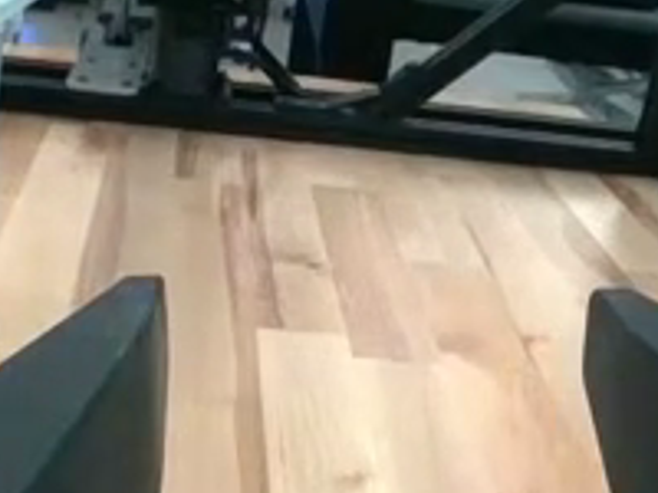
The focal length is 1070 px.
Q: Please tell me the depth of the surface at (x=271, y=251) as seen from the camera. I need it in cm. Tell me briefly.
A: 55.1cm or so.
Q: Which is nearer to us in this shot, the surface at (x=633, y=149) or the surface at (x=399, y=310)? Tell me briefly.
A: That would be the surface at (x=399, y=310).
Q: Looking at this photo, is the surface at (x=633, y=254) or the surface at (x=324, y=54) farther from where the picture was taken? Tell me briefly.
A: It's the surface at (x=324, y=54).
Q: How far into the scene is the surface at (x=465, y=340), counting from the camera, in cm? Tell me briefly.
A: Approximately 50.4cm.
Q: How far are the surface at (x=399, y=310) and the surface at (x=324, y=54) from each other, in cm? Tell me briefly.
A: 54.5cm
